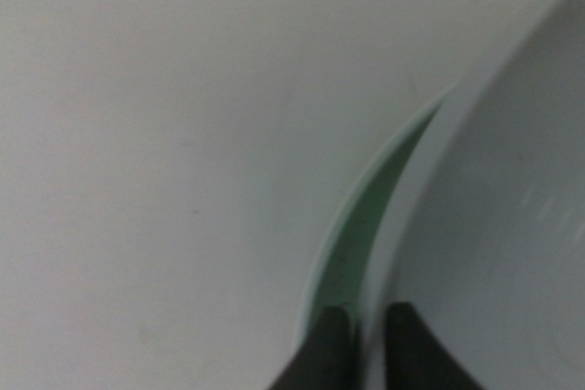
Input: Along the approach vector, what's the offset from the TCP to the grey-blue bowl at pixel 575,229? No need to be exact.
Output: 5 cm.
Input: Along the approach vector, what's the offset from the TCP to the green bowl at pixel 357,223? No need to be exact.
Output: 5 cm.
Input: Would you need to slide right to line up with the grey-blue bowl at pixel 575,229?
Output: Yep.
